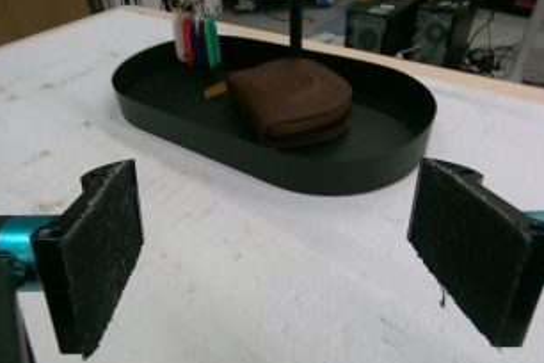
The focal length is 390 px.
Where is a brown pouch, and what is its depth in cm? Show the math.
Pixel: (290, 95)
Opposite edges: (245, 117), (349, 85)
Apparent size = √((349 − 245)² + (117 − 85)²) = 109 px
Physical size ≈ 8.5 cm
Distance from the camera = focal length × physical size ÷ apparent size = 390 × 8.5 ÷ 109 = 30.4 cm
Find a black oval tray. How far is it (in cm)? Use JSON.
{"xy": [356, 164], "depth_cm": 23.8}
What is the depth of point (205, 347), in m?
0.18
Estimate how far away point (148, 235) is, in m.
0.24
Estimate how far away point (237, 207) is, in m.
0.26
